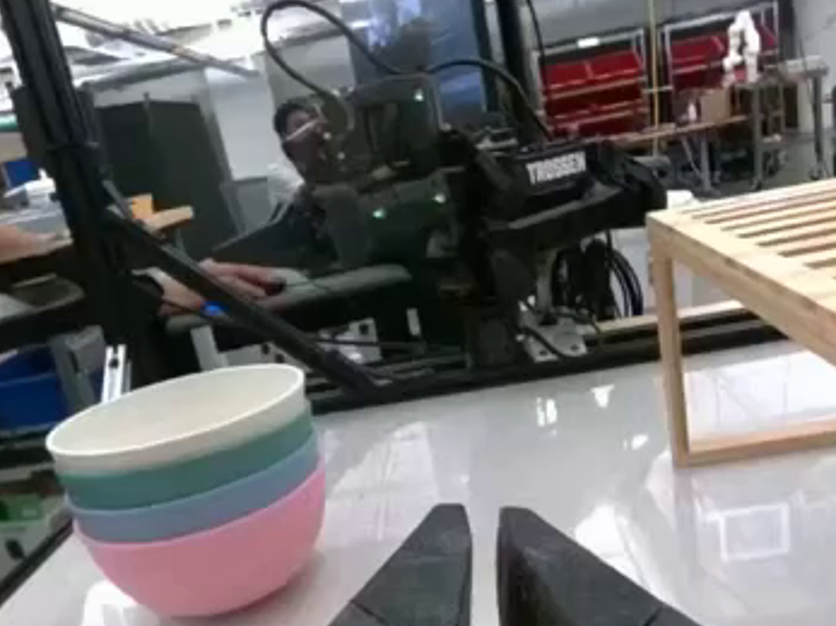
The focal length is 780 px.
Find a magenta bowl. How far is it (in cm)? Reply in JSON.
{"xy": [196, 574], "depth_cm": 41.7}
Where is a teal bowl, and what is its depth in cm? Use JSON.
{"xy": [126, 489], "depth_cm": 39.5}
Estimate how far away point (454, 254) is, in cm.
71.4
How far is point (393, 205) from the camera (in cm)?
64.8
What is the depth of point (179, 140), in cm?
399.7
